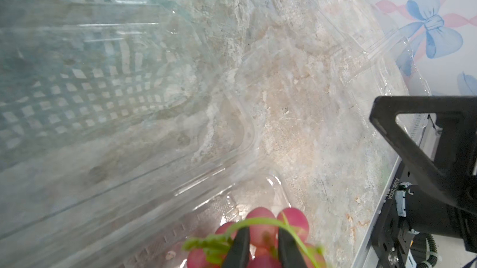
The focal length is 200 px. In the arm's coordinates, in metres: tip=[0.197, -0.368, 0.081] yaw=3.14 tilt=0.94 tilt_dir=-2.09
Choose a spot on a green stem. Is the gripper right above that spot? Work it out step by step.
Green stem: at (261, 220)
Spot straight below the gripper: (264, 232)
Offset right in the image ≈ -0.001 m
Offset up in the image ≈ 0.004 m
Image right, in the arm's axes = (cos(yaw), sin(yaw)) = (cos(3.14), sin(3.14)) = (-1.000, 0.002)
Image up, in the arm's axes = (-sin(yaw), cos(yaw)) = (-0.002, -1.000)
Move = offset right · image right + offset up · image up = -0.001 · (-1.000, 0.002) + 0.004 · (-0.002, -1.000) = (0.001, -0.004) m
New position = tip + move = (0.197, -0.368) + (0.001, -0.004) = (0.198, -0.372) m
Length of the move = √(0.001² + (-0.004)²) = 0.004 m
Lined up (within 0.02 m)? 0.004 < 0.02, so yes
